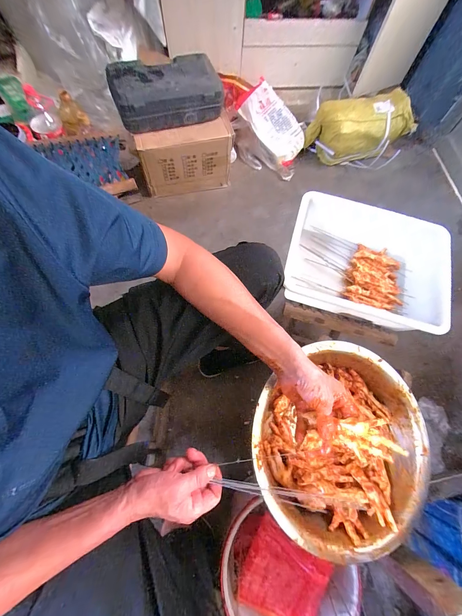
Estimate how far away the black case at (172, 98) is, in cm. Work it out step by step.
Opposite edges: (113, 100), (222, 83)
Physical size ≈ 35.1 cm
Size in pixels = √((222 - 113)² + (100 - 83)²) = 110 px
Focal length ≈ 250 px
Distance from the camera = focal length · physical size / size in pixels = 250 · 35.1 / 110 = 79.8 cm
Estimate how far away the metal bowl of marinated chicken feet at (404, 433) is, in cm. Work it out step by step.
Opposite edges: (340, 341), (341, 565)
Physical size ≈ 39.3 cm
Size in pixels = √((341 - 340)² + (565 - 341)²) = 224 px
Distance from the camera = focal length · physical size / size in pixels = 250 · 39.3 / 224 = 43.9 cm
